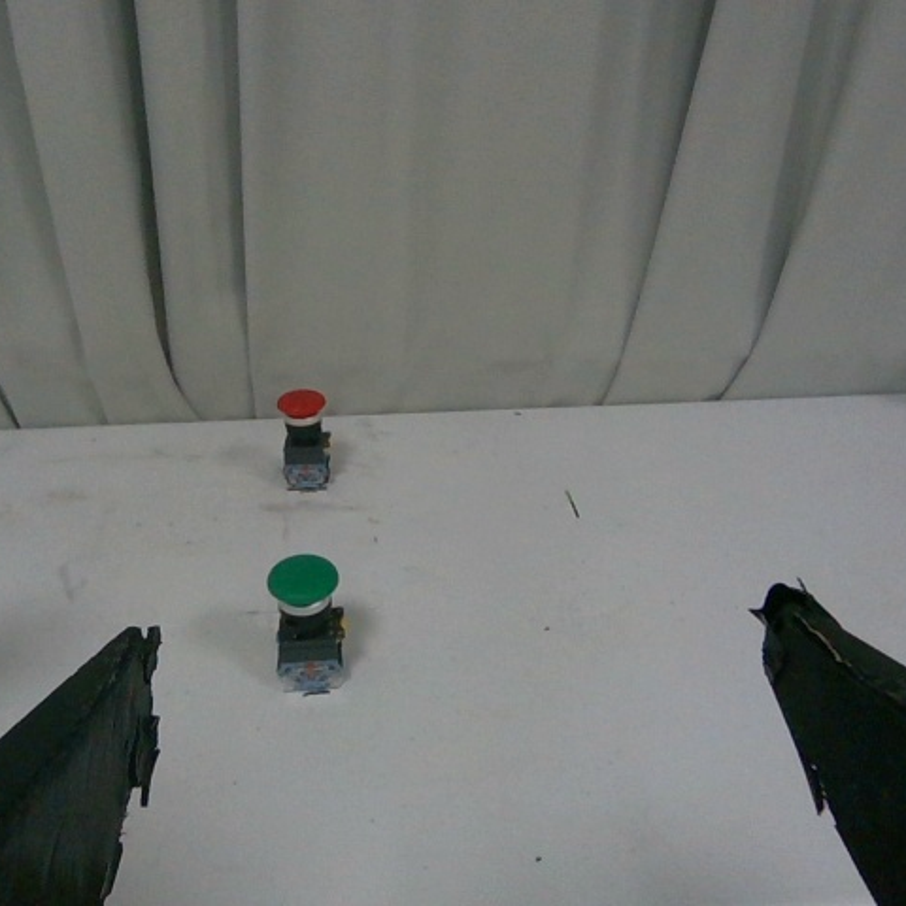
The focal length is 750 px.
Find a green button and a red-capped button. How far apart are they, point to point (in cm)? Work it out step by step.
Green button: pixel (302, 580), depth ≈ 40.1 cm
Red-capped button: pixel (299, 404), depth ≈ 58.4 cm
Gap across the image ≈ 10.9 cm
Depth gap = 58.4 − 40.1 = 18.3 cm
Distance = √(gap across the image² + depth gap²) = √(10.9² + 18.3²) = 21.3 cm
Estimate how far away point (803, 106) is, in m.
0.57
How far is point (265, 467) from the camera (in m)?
0.65
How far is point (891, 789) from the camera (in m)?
0.08
